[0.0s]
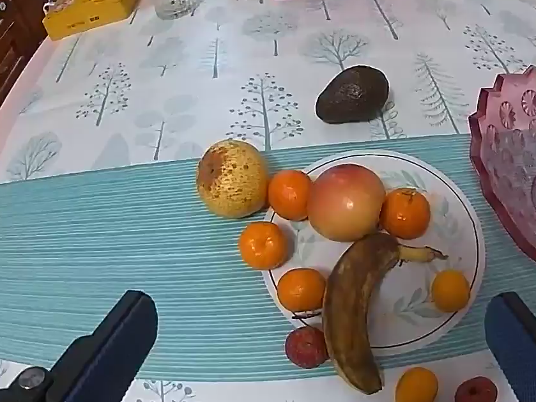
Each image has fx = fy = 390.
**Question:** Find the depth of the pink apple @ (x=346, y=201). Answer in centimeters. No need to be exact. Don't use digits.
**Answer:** Thirty-one centimetres.

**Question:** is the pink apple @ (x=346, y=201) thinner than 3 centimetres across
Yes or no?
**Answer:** No.

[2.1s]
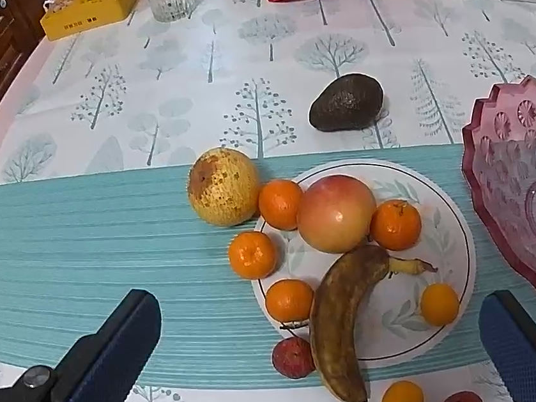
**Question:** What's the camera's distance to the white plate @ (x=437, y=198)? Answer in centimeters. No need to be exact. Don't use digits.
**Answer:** Thirty-seven centimetres.

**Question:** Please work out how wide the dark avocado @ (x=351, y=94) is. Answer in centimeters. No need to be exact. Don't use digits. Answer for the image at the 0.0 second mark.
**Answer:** Eight centimetres.

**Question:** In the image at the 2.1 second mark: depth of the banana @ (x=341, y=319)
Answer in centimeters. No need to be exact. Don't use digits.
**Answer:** Twenty-seven centimetres.

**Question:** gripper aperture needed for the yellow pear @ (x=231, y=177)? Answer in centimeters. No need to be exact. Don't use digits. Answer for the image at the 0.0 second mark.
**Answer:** Seven centimetres.

